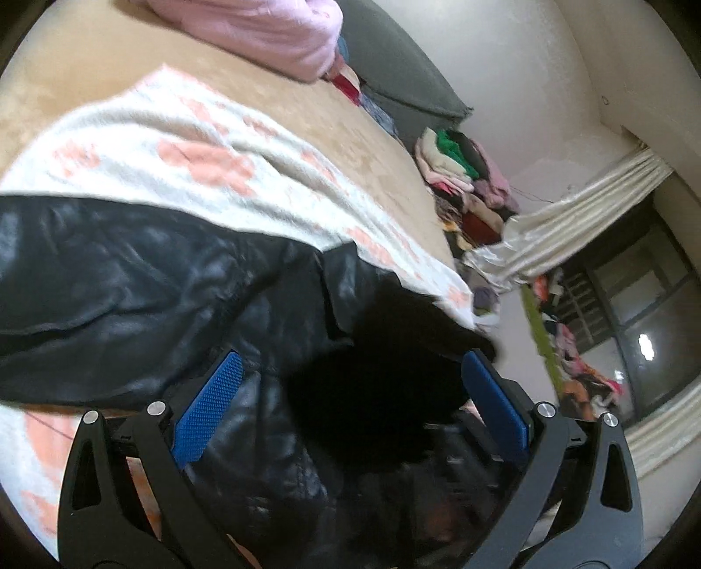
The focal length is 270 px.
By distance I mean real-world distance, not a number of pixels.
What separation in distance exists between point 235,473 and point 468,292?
87.9cm

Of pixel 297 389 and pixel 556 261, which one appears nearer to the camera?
pixel 297 389

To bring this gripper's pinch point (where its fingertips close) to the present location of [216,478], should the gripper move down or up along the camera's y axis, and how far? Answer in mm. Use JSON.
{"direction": "down", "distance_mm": 104}

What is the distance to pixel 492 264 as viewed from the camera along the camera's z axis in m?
1.802

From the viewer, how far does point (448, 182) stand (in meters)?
1.543

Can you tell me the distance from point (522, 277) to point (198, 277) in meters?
2.136

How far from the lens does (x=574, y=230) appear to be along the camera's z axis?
1446 millimetres

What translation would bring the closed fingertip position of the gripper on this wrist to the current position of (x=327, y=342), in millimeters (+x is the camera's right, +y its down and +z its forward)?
(-27, 35, 167)

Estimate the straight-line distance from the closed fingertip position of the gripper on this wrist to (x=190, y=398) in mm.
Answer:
80

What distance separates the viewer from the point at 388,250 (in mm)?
572

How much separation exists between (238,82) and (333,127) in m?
0.370

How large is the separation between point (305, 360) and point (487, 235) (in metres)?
1.926

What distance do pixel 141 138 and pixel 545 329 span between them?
7.247ft

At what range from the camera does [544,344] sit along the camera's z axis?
1.500m

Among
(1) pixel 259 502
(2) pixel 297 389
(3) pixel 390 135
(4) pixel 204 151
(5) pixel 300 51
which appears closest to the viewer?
(1) pixel 259 502

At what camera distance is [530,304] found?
171.5cm

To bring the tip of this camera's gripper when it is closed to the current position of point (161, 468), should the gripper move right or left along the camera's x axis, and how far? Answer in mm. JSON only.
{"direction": "left", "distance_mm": 46}

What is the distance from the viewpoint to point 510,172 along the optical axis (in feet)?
7.094

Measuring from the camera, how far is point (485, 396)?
0.085m

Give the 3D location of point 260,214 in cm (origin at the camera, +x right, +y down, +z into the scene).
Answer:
(-11.4, -8.2, 31.9)

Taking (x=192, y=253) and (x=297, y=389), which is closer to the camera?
(x=192, y=253)

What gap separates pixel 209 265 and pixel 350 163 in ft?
1.936

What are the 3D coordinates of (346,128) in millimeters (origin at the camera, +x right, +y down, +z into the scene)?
(-16, -545, 868)

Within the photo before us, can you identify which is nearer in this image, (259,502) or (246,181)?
(259,502)

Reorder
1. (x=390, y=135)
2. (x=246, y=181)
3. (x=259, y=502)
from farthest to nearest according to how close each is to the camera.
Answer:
1. (x=390, y=135)
2. (x=246, y=181)
3. (x=259, y=502)

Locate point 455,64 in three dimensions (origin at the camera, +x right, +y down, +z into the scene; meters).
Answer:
(0.798, -1.645, 1.449)

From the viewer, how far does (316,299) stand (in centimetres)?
31.3
